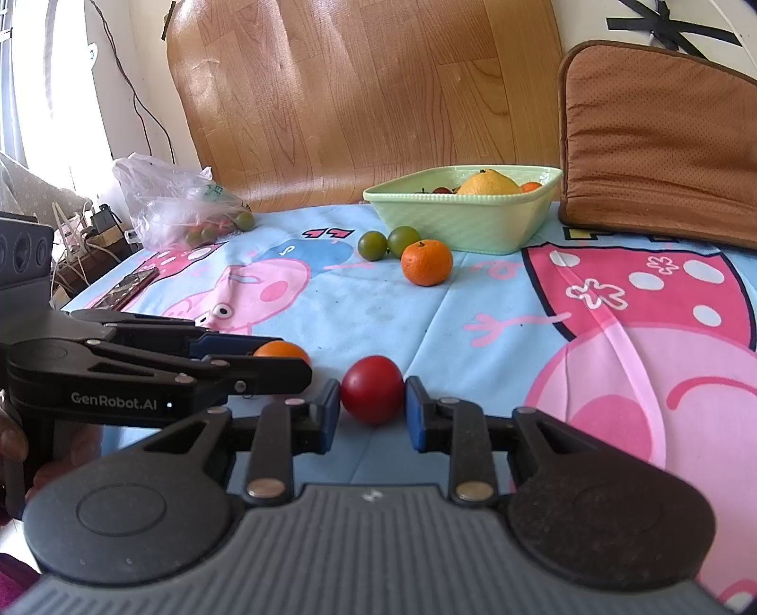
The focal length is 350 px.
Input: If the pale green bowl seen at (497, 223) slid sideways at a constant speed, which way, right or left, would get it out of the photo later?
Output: left
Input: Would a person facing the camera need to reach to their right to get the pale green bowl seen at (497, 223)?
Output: no
